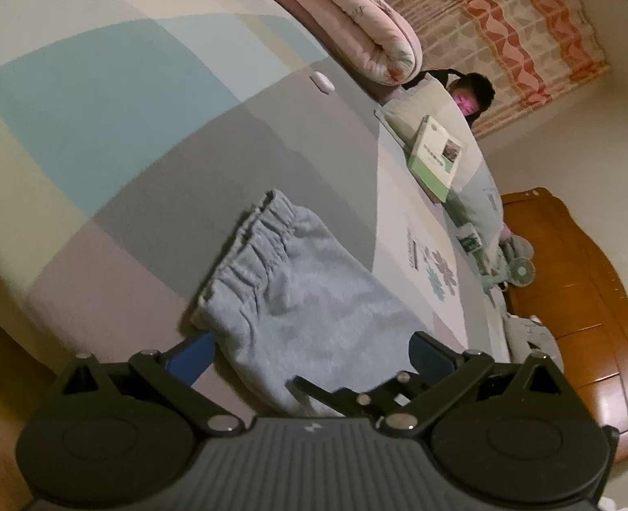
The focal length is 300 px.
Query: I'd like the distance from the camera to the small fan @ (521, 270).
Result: Maybe 87.5 cm.
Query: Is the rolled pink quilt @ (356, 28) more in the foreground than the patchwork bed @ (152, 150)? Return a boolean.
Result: false
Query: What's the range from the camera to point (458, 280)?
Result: Approximately 68.3 cm.
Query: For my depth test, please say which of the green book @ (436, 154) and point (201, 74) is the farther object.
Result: That's the green book @ (436, 154).
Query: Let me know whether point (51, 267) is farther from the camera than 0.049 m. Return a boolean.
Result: true
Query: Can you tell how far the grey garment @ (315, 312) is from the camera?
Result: Roughly 23.7 cm from the viewpoint.
